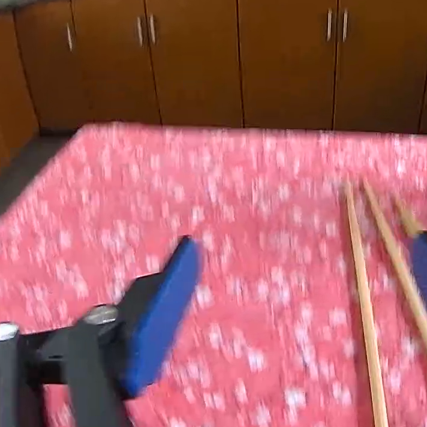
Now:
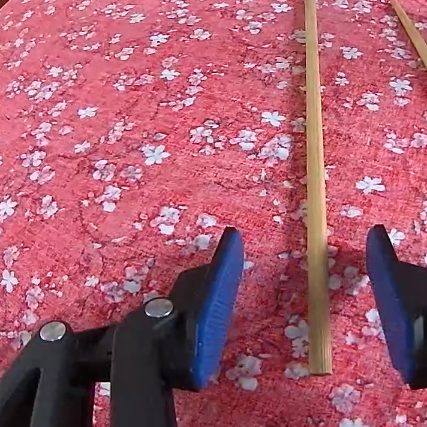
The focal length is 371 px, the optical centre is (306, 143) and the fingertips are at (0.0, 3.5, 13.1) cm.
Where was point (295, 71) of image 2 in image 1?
[293, 247]
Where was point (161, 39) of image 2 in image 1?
[198, 214]
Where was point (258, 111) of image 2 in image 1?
[271, 279]
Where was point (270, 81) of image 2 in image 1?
[276, 255]
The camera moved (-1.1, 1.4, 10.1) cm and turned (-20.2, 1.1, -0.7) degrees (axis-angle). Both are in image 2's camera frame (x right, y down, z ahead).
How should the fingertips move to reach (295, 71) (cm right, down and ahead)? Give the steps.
In image 1: (293, 247)
Lens distortion: too large to triangulate
Estimated depth ≈ 18.7 cm
Right of the camera = (x - centre x) × depth / focal length = (295 - 306) × 18.7 / 371 = -0.6 cm
Down from the camera = (y - centre y) × depth / focal length = (71 - 143) × 18.7 / 371 = -3.6 cm
From the fingertips = (right, down, depth) - fingertips = (-0.6, -3.6, 18.7) - (0.0, 3.5, 13.1) = (-0.6, -7.1, 5.6) cm
Between the fingers? no
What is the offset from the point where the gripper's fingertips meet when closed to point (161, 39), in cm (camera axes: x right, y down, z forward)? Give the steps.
In image 1: (198, 214)
Lens distortion: too large to triangulate
Estimated depth ≈ 20.4 cm
Right of the camera ≈ -8.7 cm
Down from the camera ≈ -6.3 cm
From the fingertips = (right, down, depth) - fingertips = (-8.7, -6.3, 20.4) - (0.0, 3.5, 13.1) = (-8.7, -9.8, 7.3) cm
Between the fingers? no
